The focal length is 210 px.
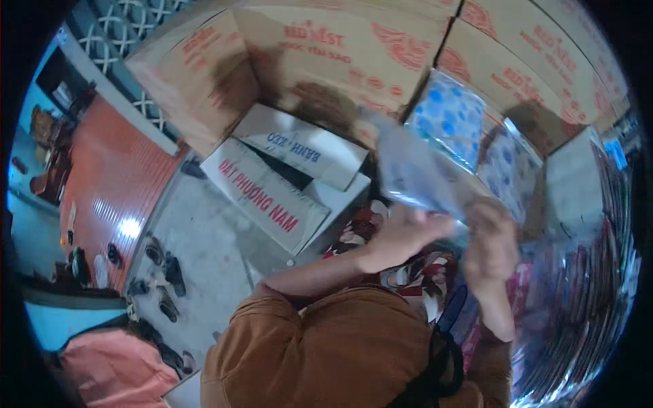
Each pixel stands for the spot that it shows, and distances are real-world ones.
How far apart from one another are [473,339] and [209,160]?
35.57 inches

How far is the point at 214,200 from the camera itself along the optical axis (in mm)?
1110

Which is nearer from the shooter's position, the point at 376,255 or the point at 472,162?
the point at 376,255

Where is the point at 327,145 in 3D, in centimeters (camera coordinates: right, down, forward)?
(-0.8, -18.7, 67.7)

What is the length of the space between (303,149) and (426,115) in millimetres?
402

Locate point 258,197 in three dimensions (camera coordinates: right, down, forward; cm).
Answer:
(-22.3, -1.4, 62.9)

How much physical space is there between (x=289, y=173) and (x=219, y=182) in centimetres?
24.5

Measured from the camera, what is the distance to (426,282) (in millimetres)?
544

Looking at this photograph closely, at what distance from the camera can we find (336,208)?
609mm

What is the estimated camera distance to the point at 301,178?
66.1cm

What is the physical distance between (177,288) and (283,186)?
0.980m

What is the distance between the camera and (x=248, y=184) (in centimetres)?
64.4

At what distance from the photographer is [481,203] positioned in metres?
0.172

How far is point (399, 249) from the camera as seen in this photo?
0.204 m

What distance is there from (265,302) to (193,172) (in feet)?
4.212

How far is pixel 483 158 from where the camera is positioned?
43.0 cm

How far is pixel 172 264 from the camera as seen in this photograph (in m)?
0.964

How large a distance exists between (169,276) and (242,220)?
61.3 cm

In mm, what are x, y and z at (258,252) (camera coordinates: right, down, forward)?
(-363, 257, 1003)
